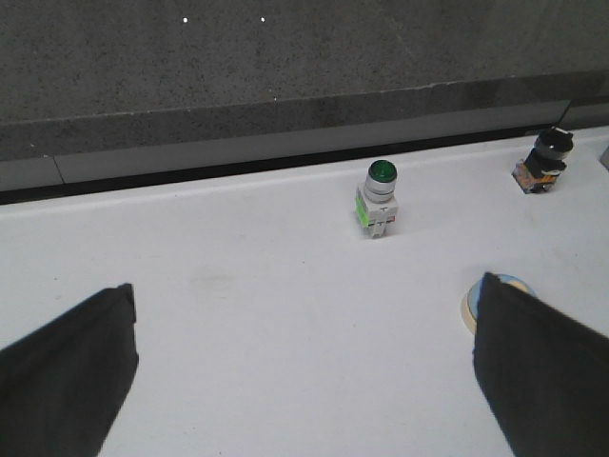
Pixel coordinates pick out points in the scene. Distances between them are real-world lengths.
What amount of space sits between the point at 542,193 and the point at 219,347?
384mm

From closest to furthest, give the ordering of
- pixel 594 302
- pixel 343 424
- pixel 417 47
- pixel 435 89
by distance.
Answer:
pixel 343 424 < pixel 594 302 < pixel 435 89 < pixel 417 47

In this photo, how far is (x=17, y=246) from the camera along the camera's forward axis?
1.388 feet

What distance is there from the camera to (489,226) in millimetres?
483

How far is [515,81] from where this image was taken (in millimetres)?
501

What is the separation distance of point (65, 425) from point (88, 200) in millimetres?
433

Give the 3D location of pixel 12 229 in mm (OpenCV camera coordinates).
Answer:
(-270, 21, 434)

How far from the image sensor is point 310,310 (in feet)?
1.324

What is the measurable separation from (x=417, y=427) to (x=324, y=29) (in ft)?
1.376

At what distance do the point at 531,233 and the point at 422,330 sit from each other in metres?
0.174

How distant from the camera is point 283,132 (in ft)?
1.539

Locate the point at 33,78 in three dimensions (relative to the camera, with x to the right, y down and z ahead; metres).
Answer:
(-0.249, -0.118, 0.432)

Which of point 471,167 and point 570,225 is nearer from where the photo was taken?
point 570,225

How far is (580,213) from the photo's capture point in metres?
0.505

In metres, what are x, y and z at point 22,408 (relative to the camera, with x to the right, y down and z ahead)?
(-0.038, 0.027, 0.062)

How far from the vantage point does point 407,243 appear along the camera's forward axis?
461 mm

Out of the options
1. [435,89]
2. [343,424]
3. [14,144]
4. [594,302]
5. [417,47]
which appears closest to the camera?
[343,424]

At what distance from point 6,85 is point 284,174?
27.1 centimetres

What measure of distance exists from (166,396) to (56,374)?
0.307 meters

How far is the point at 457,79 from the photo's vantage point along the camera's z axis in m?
0.486

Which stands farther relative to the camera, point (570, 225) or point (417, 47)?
point (417, 47)

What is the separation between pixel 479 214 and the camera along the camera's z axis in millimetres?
494

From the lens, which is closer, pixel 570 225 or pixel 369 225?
pixel 369 225
